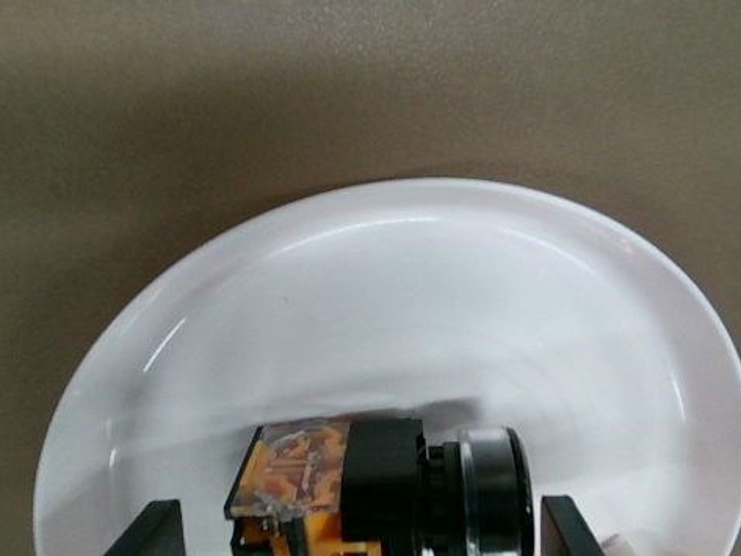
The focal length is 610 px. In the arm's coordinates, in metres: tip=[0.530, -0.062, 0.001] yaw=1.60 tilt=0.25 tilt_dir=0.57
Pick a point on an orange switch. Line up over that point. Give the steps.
Orange switch: pixel (365, 506)
Where the gripper would land: (359, 489)
Offset right in the picture ~ 0.000 m
Offset up in the picture ~ 0.023 m, after correcting for the viewing angle (in raw pixels, the point is below the landing spot)
Picture right, in the arm's axes = (cos(yaw), sin(yaw)) = (cos(1.60), sin(1.60)) = (-0.029, 1.000)
Picture up, in the arm's axes = (-sin(yaw), cos(yaw)) = (-1.000, -0.029)
Move = offset right * picture right + offset up * picture up = 0.000 * (-0.029, 1.000) + 0.023 * (-1.000, -0.029) = (-0.023, -0.001) m
Goal = tip + move = (0.530, -0.062) + (-0.023, -0.001) = (0.507, -0.063) m
Distance to move = sqrt((-0.023)**2 + (-0.001)**2) = 0.023 m
Already lined up (within 0.02 m)? 0.023 >= 0.02, so no
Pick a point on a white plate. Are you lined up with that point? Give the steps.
White plate: pixel (414, 303)
Where the gripper would land: (359, 489)
Offset right in the picture ~ 0.016 m
Offset up in the picture ~ 0.058 m
Picture right, in the arm's axes = (cos(yaw), sin(yaw)) = (cos(1.60), sin(1.60)) = (-0.029, 1.000)
Picture up, in the arm's axes = (-sin(yaw), cos(yaw)) = (-1.000, -0.029)
Move = offset right * picture right + offset up * picture up = 0.016 * (-0.029, 1.000) + 0.058 * (-1.000, -0.029) = (-0.058, 0.014) m
Goal = tip + move = (0.530, -0.062) + (-0.058, 0.014) = (0.472, -0.048) m
Distance to move = sqrt((-0.058)**2 + 0.014**2) = 0.060 m
Lined up (within 0.02 m)? 0.060 >= 0.02, so no
